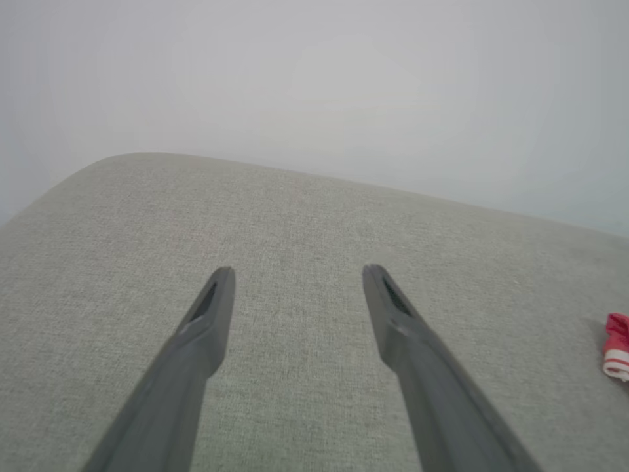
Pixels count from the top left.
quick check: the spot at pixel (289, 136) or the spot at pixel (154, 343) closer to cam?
The spot at pixel (154, 343) is nearer.
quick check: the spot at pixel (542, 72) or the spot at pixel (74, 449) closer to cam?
The spot at pixel (74, 449) is nearer.
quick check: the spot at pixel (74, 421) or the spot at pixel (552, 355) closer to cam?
The spot at pixel (74, 421) is nearer.
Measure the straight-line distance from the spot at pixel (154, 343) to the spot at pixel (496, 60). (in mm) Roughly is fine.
Approximately 577 mm.
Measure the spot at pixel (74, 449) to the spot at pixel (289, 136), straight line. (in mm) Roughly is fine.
Around 486 mm, point to point.
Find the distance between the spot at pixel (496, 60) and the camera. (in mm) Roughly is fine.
It's 481 mm away.
